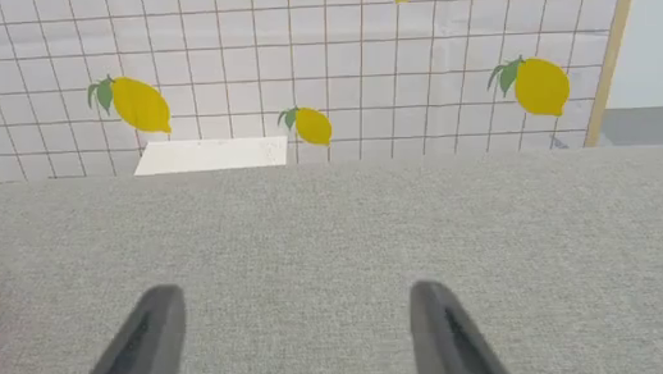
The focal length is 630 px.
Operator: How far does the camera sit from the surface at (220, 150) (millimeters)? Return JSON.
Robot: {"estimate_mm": 938}
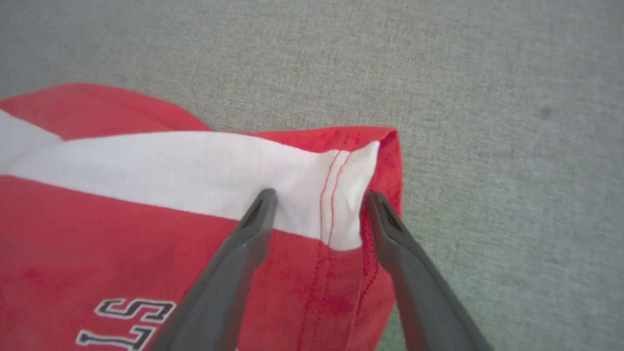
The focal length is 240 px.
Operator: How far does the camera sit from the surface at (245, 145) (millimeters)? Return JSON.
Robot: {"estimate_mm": 109}
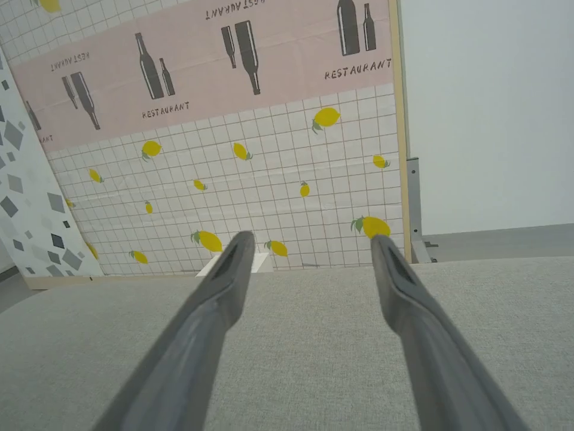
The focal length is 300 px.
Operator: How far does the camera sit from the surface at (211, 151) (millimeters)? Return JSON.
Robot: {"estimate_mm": 943}
